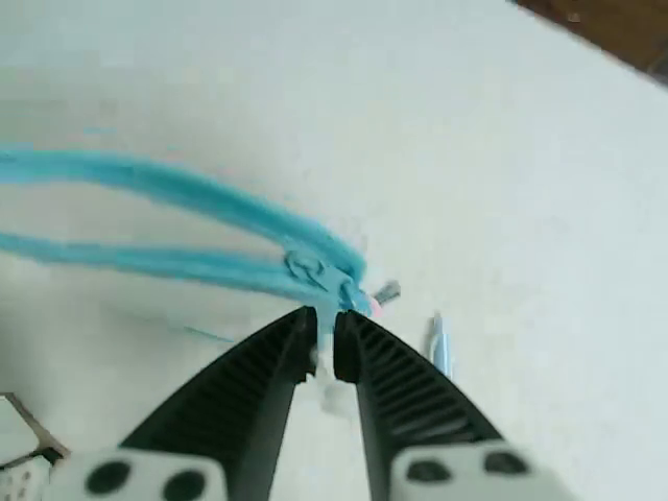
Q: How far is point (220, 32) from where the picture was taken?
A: 483 millimeters
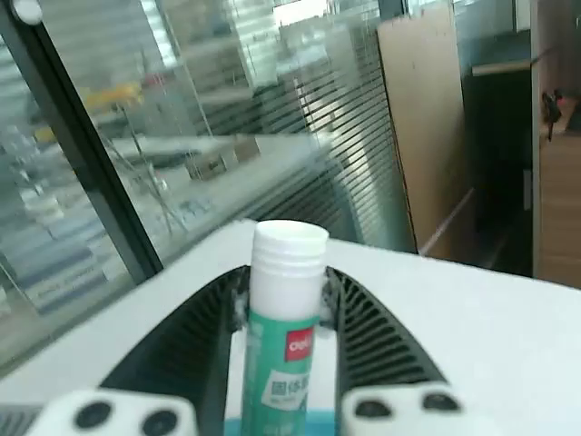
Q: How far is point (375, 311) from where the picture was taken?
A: 110 millimeters
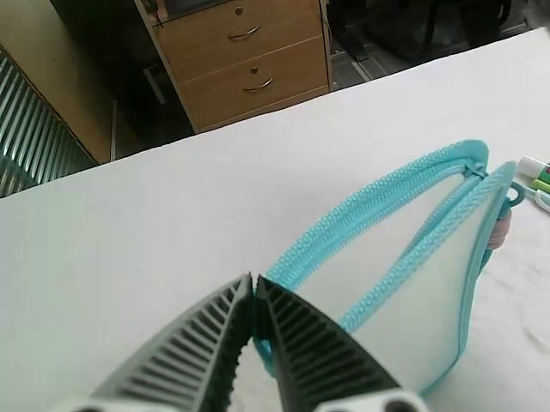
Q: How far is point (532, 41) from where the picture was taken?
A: 609 millimeters
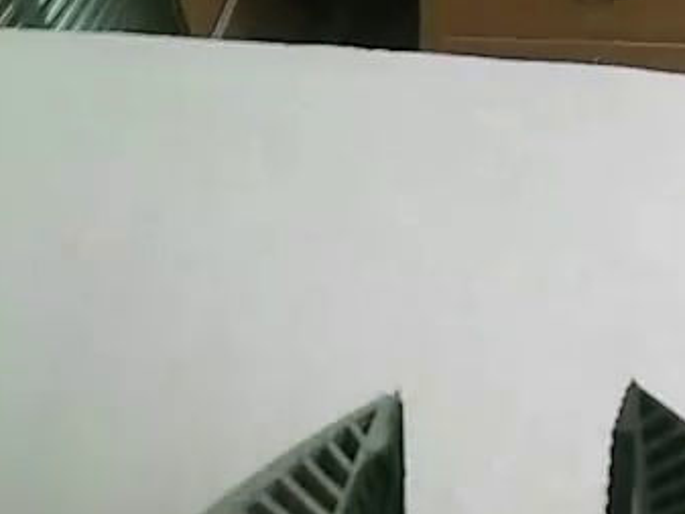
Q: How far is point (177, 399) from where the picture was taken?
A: 463 millimeters
